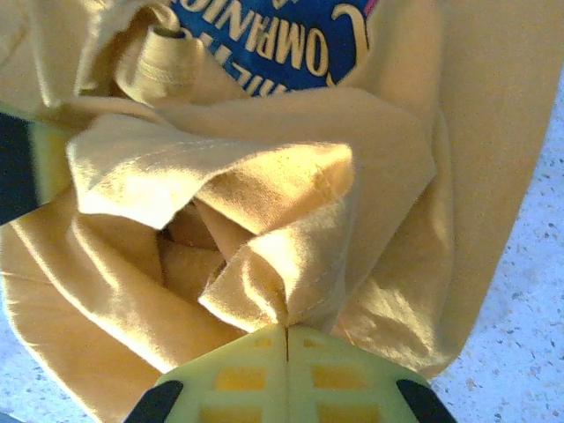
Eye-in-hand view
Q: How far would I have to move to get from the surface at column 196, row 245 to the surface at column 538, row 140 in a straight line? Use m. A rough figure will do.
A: ~0.18 m.
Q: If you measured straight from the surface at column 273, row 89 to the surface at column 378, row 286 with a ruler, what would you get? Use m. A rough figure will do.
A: ~0.12 m.
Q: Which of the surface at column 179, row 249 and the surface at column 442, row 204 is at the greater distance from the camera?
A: The surface at column 442, row 204.
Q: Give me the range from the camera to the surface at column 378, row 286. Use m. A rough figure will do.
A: ~0.17 m.
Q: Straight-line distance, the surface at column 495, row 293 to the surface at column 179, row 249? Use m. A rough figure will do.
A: ~0.15 m.
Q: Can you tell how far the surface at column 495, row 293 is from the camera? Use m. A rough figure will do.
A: ~0.17 m.
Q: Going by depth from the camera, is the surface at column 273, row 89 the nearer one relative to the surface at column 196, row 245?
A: No.
